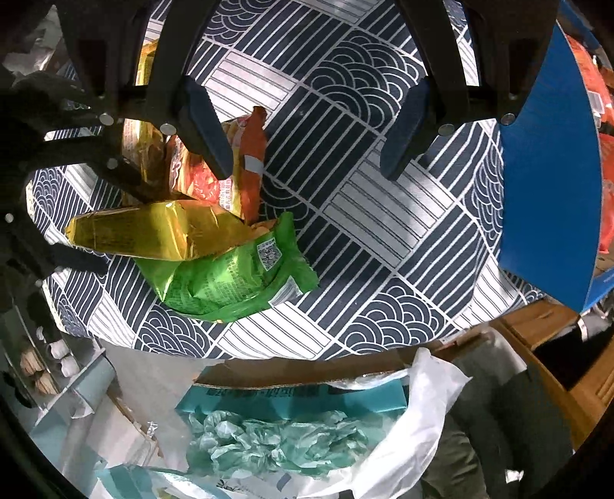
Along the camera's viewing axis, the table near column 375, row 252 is 0.170 m out.
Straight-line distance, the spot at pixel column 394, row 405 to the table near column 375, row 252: 0.199 m.
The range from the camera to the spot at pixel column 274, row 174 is 0.169 m.
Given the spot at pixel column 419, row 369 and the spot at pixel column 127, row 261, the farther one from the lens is the spot at pixel column 419, row 369.
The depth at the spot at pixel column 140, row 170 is 0.142 m.
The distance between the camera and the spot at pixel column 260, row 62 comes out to 0.146 m.
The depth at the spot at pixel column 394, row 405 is 0.215 m.
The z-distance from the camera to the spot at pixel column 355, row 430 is 0.194 m.
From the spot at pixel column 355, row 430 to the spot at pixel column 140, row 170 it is 0.325 m.
